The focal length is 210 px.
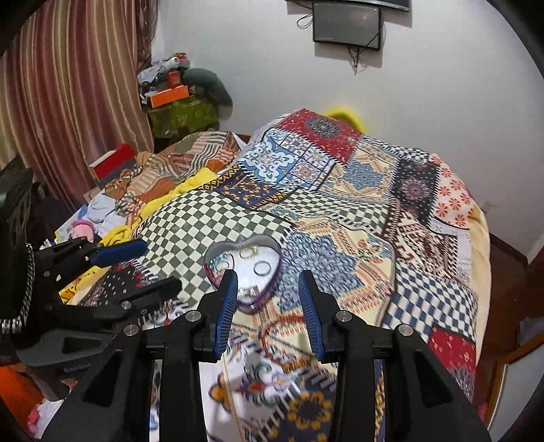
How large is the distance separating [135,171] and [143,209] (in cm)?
49.1

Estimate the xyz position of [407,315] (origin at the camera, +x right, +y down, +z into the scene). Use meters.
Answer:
(0.183, 0.116, 0.205)

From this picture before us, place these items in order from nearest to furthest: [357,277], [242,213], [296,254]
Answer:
[357,277], [296,254], [242,213]

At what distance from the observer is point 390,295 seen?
214 millimetres

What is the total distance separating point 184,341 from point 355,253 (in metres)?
0.281

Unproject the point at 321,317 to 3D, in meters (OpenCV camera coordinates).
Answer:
(0.023, 0.039, 0.080)

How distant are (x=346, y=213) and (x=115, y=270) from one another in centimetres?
42.0

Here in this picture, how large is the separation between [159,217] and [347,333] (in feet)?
1.195

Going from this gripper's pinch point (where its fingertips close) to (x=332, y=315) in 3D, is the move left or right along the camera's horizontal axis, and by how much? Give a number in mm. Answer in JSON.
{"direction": "right", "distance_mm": 27}

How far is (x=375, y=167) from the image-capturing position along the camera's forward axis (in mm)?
548

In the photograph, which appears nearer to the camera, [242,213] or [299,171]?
[242,213]

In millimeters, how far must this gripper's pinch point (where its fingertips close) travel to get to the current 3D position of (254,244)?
156

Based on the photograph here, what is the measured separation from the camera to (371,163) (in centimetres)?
55.6

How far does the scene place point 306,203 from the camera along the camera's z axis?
416 millimetres

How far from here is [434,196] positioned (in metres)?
0.442

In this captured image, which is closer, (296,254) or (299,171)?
(296,254)

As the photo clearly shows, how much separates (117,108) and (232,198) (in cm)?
167.5

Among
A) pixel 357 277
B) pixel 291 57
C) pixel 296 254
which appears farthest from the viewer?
pixel 291 57

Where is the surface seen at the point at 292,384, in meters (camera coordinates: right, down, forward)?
(0.027, 0.152, 0.158)

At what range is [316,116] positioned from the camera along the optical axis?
2.127 ft

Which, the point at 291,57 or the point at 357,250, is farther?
the point at 291,57

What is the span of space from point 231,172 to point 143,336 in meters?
0.422

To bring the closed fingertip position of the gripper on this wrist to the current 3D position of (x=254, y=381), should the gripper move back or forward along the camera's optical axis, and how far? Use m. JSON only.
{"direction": "forward", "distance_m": 0.031}

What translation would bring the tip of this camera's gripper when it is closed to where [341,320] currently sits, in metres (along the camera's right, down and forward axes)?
(0.030, 0.002, -0.055)

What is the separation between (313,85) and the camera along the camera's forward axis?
1.110m

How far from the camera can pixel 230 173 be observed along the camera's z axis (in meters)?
0.451

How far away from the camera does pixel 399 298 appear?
21.4 cm
